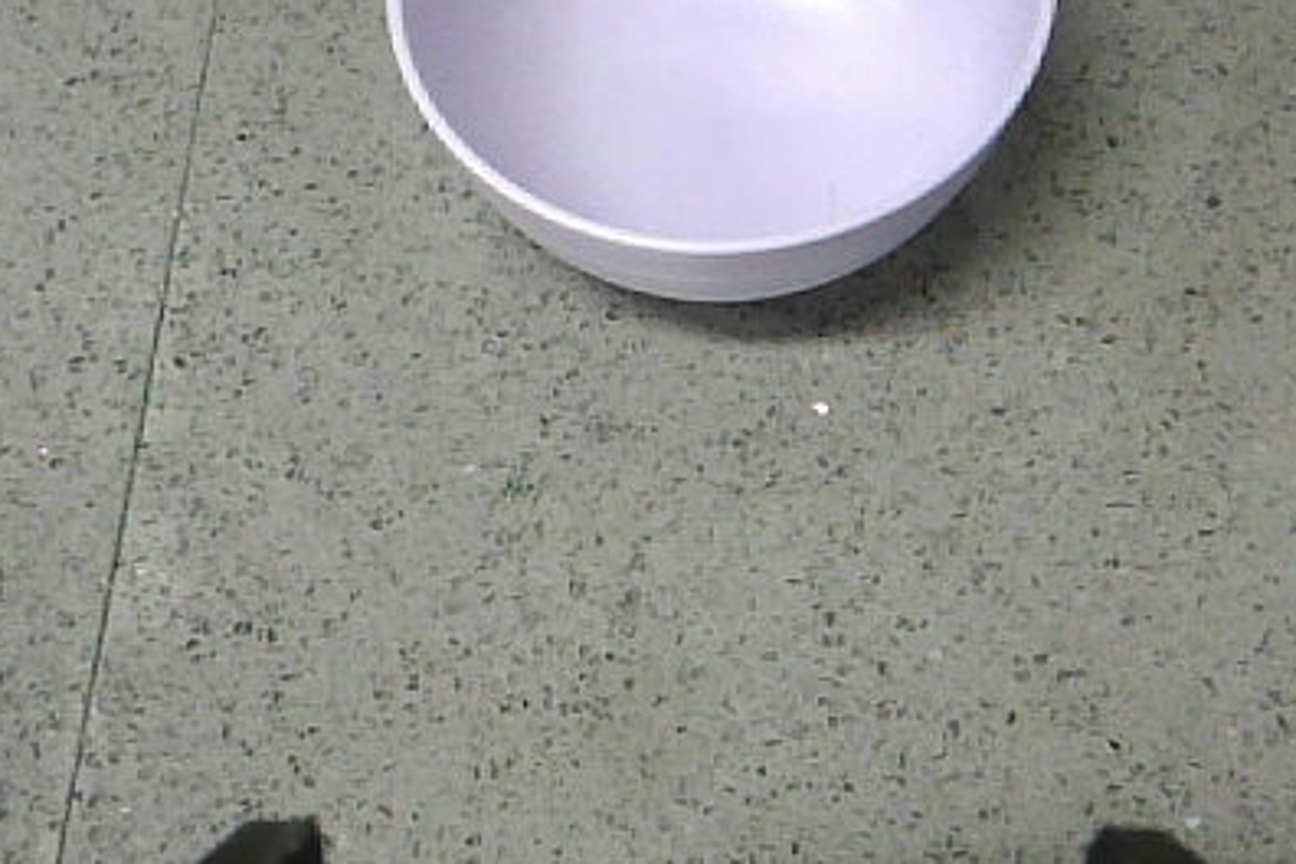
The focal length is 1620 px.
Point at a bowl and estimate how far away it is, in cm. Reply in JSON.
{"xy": [718, 40], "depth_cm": 37.5}
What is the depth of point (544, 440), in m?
0.35
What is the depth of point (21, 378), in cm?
36.0
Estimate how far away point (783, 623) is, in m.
0.33
